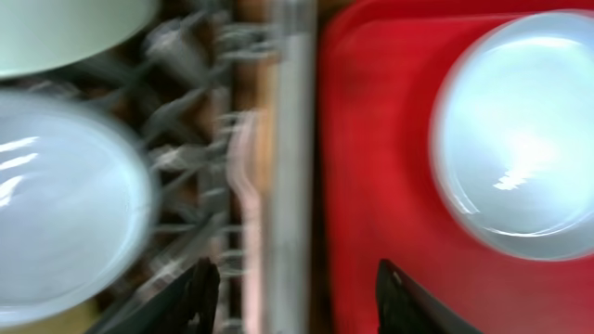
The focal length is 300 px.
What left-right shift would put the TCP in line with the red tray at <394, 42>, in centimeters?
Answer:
right: 7
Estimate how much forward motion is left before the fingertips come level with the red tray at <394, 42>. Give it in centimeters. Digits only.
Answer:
18
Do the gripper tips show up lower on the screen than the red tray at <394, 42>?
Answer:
yes
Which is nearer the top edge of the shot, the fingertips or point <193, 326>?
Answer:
the fingertips
